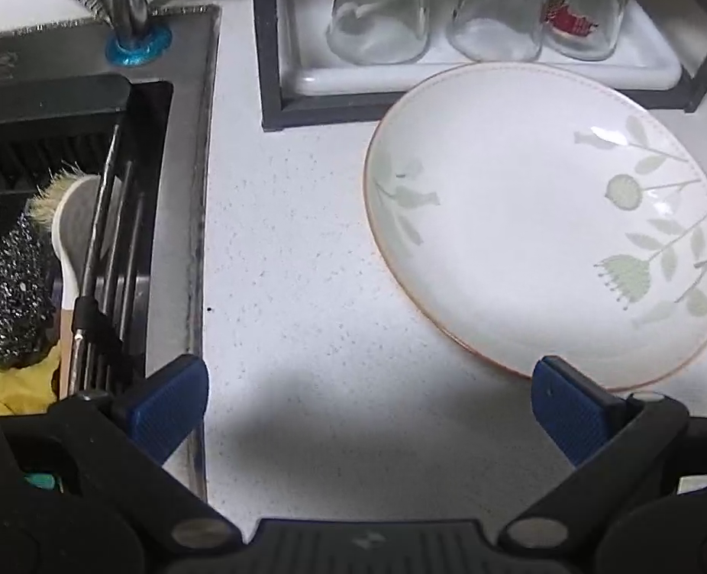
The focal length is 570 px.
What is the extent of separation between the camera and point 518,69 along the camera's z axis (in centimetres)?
28.6

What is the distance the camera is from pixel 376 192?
24.5 cm

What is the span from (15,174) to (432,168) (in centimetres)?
27.4

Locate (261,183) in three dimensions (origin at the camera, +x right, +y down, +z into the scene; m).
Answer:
(-0.046, -0.051, 0.281)

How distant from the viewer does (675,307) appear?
9.58 inches

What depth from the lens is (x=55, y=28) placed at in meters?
0.335

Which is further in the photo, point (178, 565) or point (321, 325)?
point (321, 325)

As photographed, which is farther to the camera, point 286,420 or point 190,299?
point 190,299

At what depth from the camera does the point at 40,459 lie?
84mm

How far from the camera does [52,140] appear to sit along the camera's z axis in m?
0.312

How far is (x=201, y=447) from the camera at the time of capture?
219 mm

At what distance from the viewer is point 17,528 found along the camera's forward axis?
0.057 m

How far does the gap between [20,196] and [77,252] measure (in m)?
0.088

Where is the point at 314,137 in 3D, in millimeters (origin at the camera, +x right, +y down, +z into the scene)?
(-21, -80, 297)

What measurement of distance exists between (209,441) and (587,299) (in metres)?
0.181

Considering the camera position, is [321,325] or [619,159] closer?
[321,325]

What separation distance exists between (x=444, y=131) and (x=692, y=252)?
0.143m

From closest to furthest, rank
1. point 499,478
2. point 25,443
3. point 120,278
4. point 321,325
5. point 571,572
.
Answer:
point 571,572 → point 25,443 → point 499,478 → point 321,325 → point 120,278

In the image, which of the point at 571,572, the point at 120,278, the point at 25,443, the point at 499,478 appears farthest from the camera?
the point at 120,278

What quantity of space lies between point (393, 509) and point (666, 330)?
145 mm

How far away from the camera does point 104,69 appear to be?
319mm

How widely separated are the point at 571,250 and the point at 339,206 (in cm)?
11.7

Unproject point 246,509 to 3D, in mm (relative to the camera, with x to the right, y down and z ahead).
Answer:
(-42, 87, 208)
